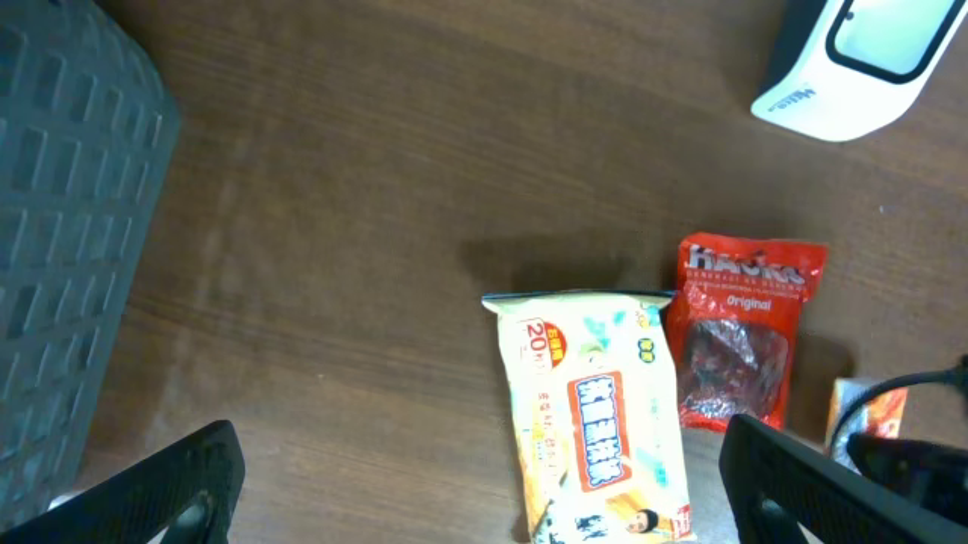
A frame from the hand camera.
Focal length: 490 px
If the white scanner got shoved toward the packet seen at (586,357), would it move to the right from the camera's view?
A: no B: yes
A
If a tracker's offset is estimated x minus true x (rightward positive), and it put the estimate on the white scanner when the truth was the packet seen at (586,357), is the offset positive or negative?
A: positive B: negative
A
Would a gripper starting at the right edge of the image have less or more risk of hitting the dark grid-walled bin seen at (88,114) than one at the left edge?
A: less B: more
A
If the camera were level and pointing due south, would the dark grid-walled bin seen at (88,114) be toward the west or east?
A: east B: west
A
